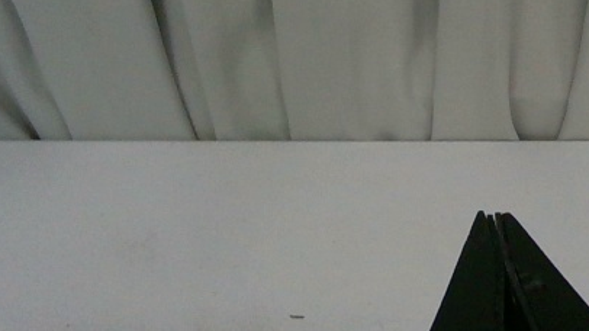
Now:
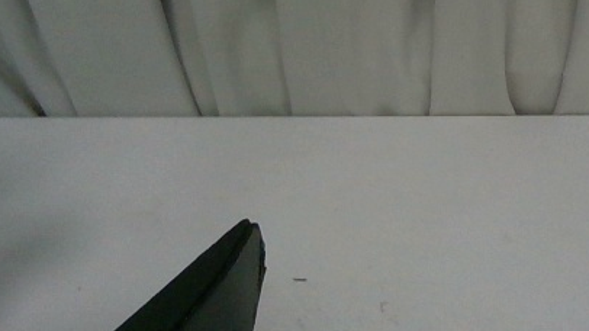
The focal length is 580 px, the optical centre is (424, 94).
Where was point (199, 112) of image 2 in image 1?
[196, 136]
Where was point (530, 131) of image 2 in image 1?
[534, 157]
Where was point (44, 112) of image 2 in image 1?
[38, 136]
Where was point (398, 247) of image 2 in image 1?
[398, 281]
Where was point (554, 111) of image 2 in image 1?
[559, 136]
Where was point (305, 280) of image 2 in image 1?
[302, 318]
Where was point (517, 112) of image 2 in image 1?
[521, 138]
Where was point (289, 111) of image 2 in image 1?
[288, 135]
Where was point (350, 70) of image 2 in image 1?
[350, 94]
